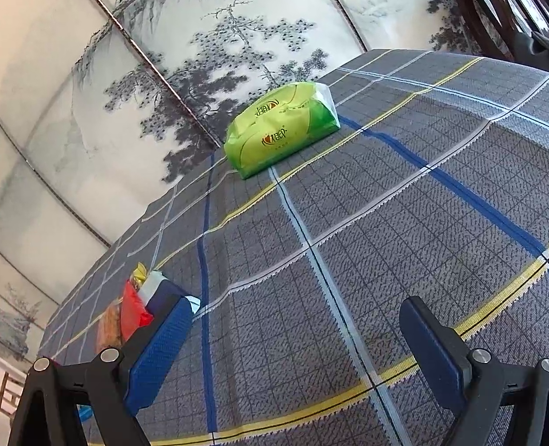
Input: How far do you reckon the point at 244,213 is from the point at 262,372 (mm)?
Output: 173 mm
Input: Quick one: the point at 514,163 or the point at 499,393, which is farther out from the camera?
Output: the point at 514,163
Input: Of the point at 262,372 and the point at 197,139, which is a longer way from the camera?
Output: the point at 197,139
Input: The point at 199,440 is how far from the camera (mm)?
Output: 129 mm
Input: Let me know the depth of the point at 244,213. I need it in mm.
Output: 284 mm
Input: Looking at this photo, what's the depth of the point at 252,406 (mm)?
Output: 129 mm
